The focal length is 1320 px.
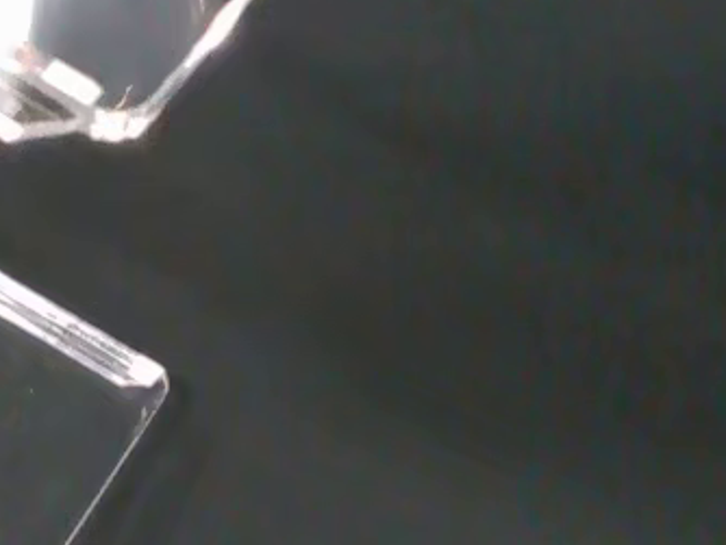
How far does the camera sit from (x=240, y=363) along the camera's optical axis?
33.4 cm

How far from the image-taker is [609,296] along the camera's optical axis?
15.19 inches

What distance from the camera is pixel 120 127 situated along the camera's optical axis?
4.99 inches

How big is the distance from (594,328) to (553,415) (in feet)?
0.11

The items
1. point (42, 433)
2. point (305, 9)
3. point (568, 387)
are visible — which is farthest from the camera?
point (305, 9)

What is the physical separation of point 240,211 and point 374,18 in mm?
92

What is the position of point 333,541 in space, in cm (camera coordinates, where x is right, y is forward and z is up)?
(-0.7, 31.6, -6.5)

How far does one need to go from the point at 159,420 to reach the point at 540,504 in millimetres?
99

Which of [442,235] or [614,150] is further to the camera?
[614,150]

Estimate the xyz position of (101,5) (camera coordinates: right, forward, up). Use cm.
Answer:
(-2.6, 13.3, 2.7)

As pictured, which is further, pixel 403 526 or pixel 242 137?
pixel 242 137

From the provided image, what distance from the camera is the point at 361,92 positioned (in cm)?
39.9

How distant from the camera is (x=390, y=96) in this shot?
0.40 metres

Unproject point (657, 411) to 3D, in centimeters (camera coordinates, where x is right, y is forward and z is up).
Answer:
(7.9, 36.8, -3.8)

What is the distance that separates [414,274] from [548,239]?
46 millimetres

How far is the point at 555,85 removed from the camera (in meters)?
0.43

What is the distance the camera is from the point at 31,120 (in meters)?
0.13

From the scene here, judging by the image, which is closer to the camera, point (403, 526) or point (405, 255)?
point (403, 526)

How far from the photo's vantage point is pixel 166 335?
0.33 metres

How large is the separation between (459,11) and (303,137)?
81 mm

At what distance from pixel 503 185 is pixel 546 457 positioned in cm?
8.8

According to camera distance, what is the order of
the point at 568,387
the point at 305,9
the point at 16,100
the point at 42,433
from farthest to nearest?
the point at 305,9 → the point at 568,387 → the point at 42,433 → the point at 16,100

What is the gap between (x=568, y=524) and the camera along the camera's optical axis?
1.115 ft
